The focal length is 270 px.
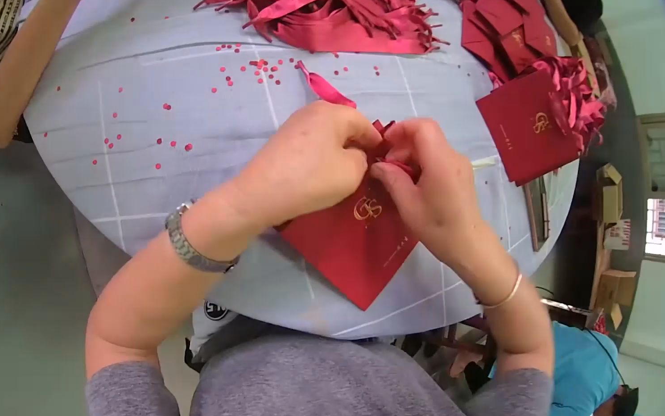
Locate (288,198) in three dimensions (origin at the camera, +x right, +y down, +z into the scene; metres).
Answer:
(-0.024, -0.005, 0.150)

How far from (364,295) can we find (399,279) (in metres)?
0.050

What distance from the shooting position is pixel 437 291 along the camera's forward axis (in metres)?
0.323

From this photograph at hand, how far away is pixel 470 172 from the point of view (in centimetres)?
19.0

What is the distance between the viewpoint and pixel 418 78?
310 mm

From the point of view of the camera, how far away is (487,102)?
1.147 feet

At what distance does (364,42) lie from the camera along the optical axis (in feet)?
0.909

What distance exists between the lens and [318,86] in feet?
0.808

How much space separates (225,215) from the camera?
146 millimetres

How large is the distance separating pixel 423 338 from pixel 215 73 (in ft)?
5.004

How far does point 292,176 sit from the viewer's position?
0.149 metres

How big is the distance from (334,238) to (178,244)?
0.134 meters

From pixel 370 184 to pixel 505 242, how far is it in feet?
0.937

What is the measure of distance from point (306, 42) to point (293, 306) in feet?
0.889

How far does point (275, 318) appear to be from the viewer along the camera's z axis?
248 mm

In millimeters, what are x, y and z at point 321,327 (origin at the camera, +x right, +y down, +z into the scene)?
(-10, 124, 265)

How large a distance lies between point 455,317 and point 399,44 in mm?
370

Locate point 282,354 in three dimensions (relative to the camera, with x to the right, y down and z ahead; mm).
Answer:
(-50, 153, 251)
